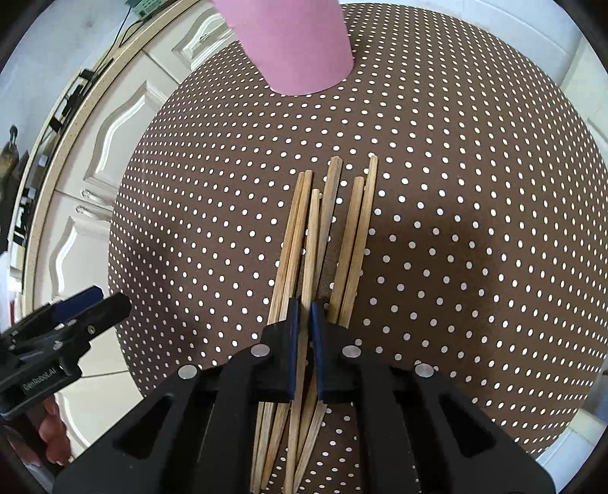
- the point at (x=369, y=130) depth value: 12.1 centimeters
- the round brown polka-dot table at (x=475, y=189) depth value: 9.7 centimeters
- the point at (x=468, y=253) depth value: 9.3 centimeters
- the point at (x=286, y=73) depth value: 12.6 centimeters
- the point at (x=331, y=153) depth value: 12.5 centimeters
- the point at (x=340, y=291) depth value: 10.9 centimeters
